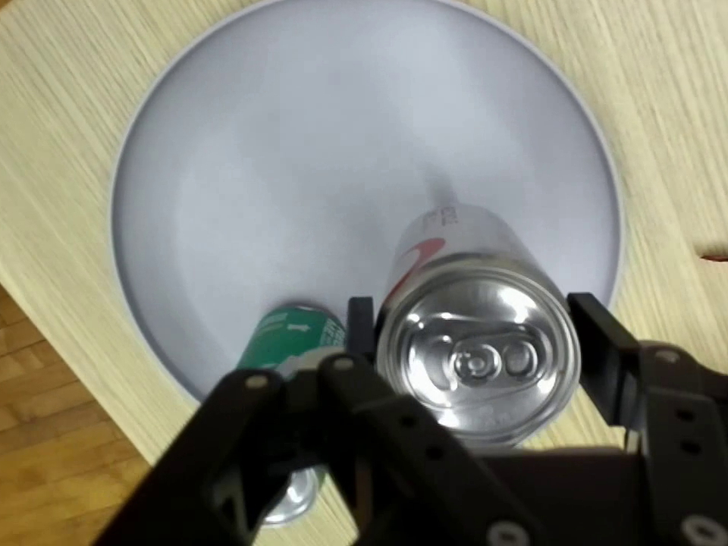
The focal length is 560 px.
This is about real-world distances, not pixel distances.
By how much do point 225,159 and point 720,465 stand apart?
24.8cm

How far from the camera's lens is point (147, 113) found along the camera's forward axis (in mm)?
270

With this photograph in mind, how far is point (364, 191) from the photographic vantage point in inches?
11.13

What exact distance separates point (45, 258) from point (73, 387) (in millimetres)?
1036

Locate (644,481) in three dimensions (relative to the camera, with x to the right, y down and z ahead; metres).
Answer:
(0.043, 0.032, 0.085)

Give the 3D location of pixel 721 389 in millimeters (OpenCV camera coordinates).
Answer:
(78, 25, 121)

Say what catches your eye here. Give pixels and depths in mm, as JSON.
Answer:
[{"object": "silver can", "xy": [479, 334], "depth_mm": 148}]

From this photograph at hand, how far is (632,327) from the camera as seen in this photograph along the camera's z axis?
0.992ft

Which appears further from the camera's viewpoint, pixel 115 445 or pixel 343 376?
pixel 115 445

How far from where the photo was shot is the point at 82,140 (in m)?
0.29

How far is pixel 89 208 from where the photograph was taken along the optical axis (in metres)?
0.30

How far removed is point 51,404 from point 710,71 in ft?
4.46

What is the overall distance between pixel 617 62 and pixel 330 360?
211 millimetres

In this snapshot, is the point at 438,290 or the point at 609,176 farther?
the point at 609,176

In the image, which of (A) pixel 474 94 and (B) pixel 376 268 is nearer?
(A) pixel 474 94

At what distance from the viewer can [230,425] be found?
103 millimetres

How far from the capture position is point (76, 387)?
1.21 m

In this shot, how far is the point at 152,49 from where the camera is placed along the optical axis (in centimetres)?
26.7
